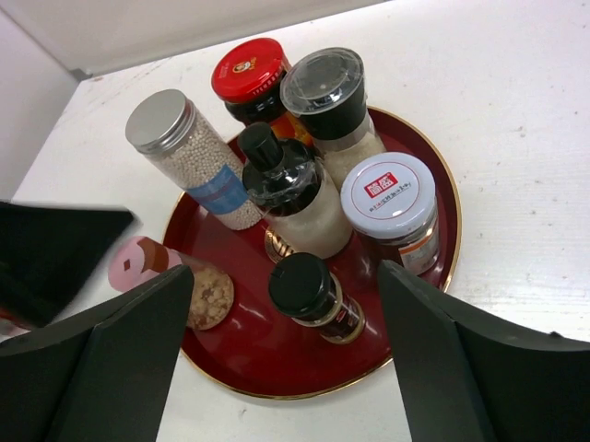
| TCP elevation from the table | 17.6cm |
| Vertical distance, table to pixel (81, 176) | 0.0cm |
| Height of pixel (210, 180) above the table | 9.1cm |
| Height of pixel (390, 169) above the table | 9.9cm |
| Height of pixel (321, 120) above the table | 12.2cm |
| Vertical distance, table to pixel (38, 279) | 19.2cm |
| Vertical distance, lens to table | 30.4cm |
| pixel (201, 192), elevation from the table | 8.2cm |
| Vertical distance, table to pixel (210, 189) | 8.2cm |
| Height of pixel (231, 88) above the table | 13.8cm |
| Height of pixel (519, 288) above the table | 0.0cm |
